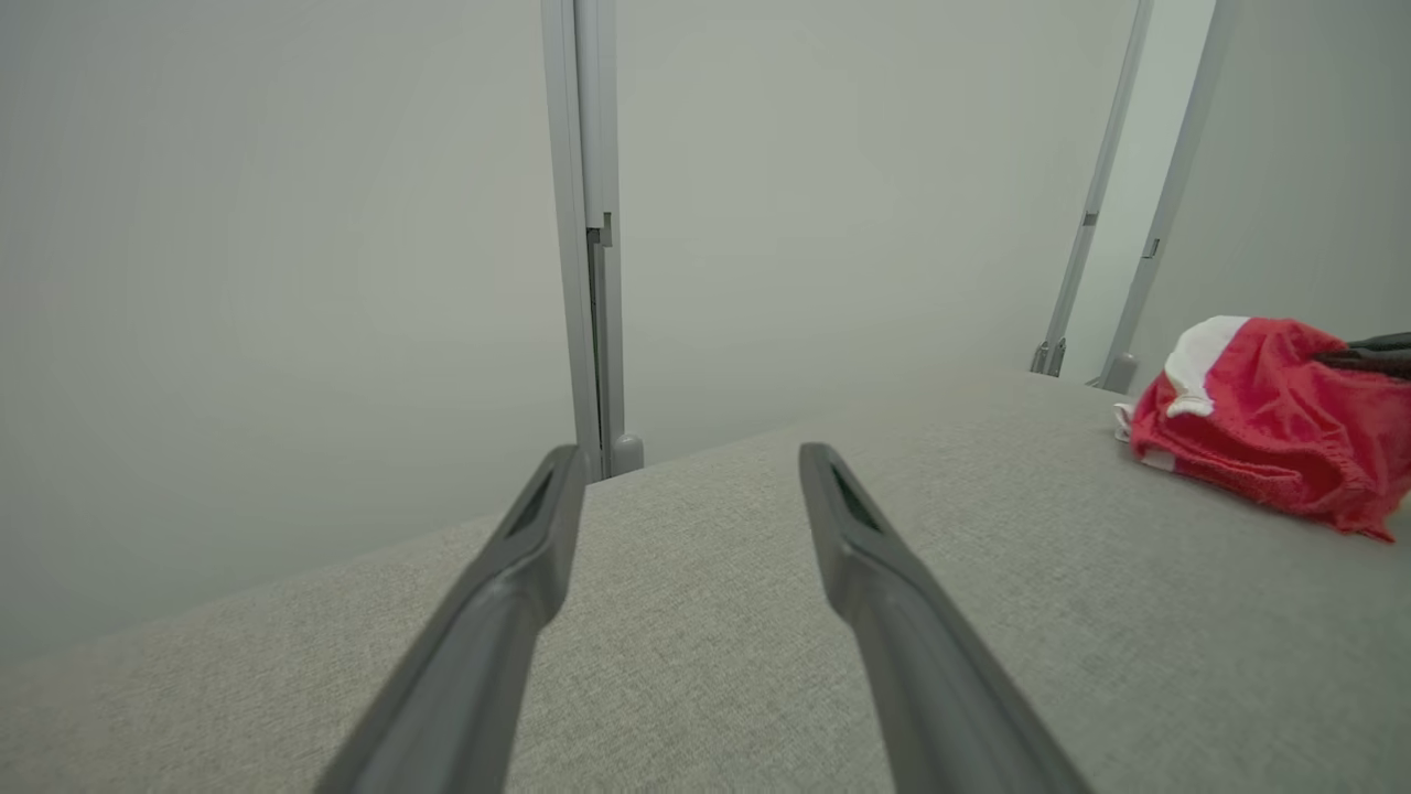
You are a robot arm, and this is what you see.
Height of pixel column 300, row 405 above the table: 0 inches
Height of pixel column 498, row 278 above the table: 4 inches
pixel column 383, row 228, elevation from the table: 6 inches
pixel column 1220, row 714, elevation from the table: 0 inches
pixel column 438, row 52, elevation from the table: 11 inches
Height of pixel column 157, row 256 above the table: 5 inches
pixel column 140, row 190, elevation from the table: 7 inches
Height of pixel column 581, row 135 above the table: 9 inches
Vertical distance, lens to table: 7 inches
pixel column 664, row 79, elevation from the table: 11 inches
